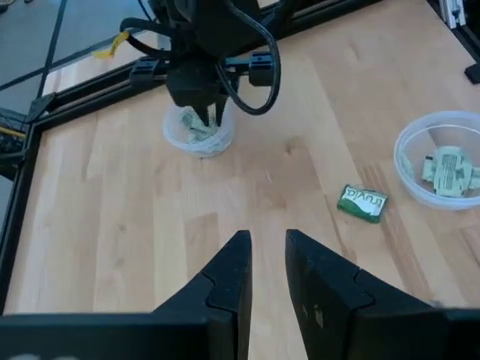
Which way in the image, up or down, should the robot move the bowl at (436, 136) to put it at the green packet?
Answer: down
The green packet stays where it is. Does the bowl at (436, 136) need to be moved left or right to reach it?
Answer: left
